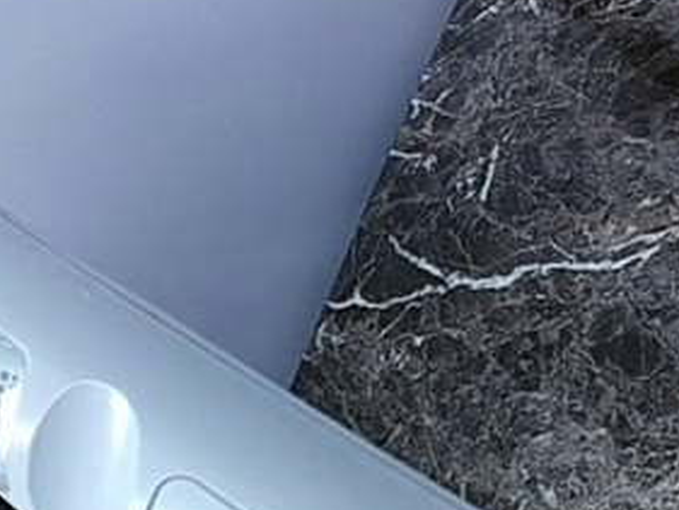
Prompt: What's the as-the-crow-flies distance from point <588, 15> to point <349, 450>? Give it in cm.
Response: 42.5 centimetres

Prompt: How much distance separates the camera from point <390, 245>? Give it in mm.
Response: 543 millimetres

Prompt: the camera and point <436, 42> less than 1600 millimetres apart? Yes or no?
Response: yes

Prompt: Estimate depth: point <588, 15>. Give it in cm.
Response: 46.8 centimetres

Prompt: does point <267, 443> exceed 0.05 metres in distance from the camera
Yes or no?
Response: yes

